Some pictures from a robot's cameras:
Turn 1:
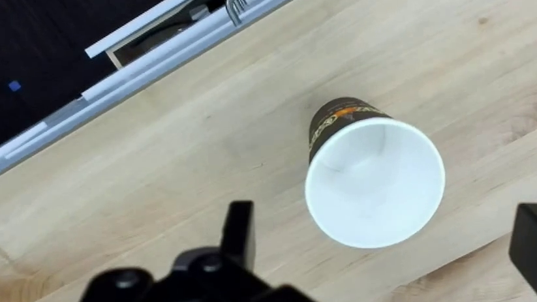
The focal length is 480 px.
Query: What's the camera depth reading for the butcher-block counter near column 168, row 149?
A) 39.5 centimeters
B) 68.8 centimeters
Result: A
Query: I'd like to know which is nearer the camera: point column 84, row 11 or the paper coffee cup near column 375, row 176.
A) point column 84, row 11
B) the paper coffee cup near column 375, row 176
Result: B
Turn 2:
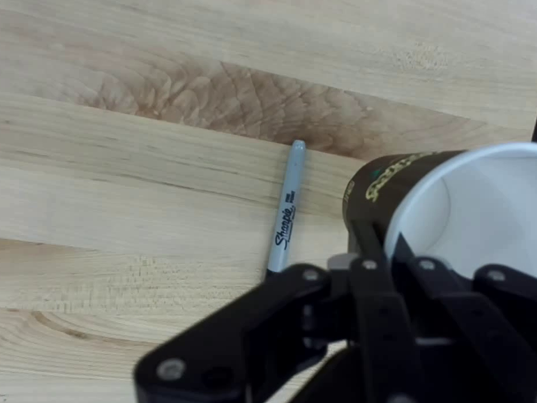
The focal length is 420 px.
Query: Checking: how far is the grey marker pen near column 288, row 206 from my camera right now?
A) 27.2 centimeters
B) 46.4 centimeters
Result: A
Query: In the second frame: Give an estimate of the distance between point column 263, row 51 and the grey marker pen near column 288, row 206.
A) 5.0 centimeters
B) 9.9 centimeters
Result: B
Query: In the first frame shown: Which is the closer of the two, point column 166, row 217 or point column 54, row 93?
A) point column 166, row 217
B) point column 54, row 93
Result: A
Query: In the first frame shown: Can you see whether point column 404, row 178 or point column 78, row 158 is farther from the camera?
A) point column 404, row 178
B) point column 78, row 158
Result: B
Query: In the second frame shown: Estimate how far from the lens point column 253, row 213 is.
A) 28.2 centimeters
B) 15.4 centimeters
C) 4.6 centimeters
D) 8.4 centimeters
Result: A
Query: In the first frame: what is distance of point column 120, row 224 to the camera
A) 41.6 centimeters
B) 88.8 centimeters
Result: A
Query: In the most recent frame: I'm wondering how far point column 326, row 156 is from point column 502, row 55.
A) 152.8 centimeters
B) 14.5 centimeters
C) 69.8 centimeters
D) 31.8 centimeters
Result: B
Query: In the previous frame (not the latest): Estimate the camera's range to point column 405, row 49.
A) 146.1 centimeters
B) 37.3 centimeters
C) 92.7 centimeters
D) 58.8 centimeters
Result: B
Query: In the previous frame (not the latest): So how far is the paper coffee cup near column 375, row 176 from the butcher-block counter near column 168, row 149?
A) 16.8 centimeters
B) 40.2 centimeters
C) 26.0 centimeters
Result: A
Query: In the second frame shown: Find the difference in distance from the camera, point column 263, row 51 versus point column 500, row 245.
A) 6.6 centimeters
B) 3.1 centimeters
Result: A
